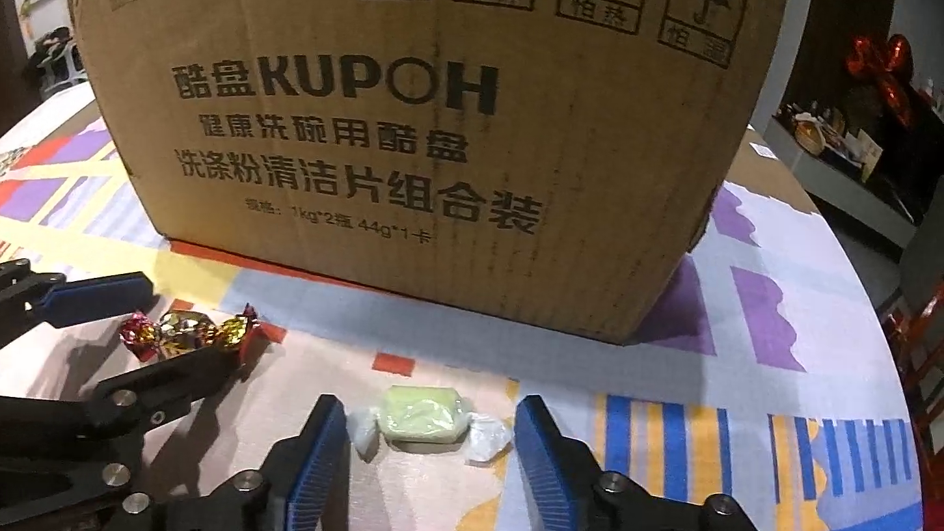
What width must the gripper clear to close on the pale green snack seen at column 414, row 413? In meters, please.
0.017 meters
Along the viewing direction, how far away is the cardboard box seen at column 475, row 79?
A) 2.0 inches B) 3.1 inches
B) 3.1 inches
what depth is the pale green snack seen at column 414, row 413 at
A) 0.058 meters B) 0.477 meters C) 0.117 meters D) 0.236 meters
C) 0.117 meters
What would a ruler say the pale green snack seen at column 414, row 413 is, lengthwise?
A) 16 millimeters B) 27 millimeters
B) 27 millimeters
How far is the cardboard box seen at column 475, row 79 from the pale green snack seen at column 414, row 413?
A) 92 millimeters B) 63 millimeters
A) 92 millimeters
